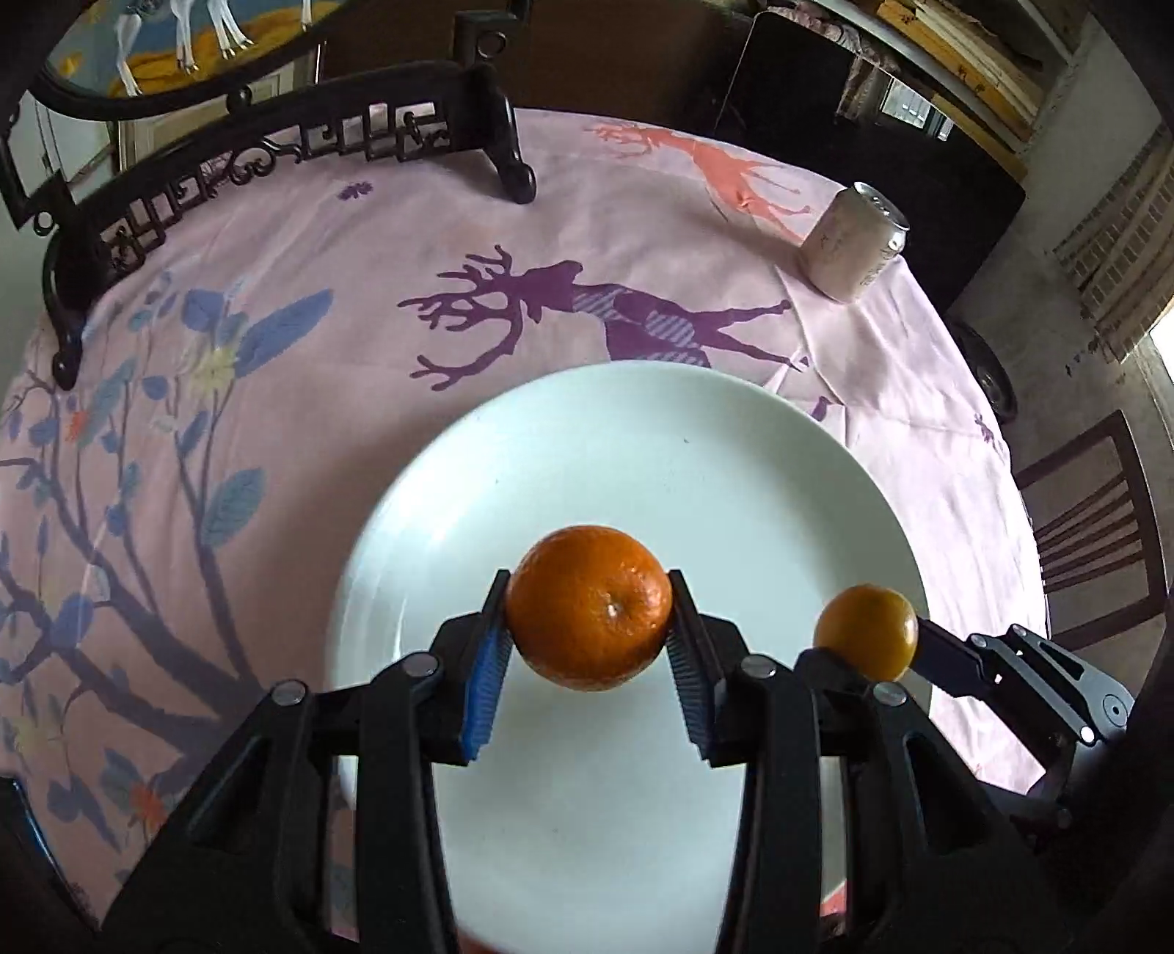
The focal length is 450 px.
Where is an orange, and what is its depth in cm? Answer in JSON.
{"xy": [588, 597], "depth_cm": 9.3}
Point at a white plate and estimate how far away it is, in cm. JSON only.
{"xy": [588, 829], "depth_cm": 13.0}
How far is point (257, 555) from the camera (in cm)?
15.0
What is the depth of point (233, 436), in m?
0.166
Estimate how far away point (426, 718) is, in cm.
6.8
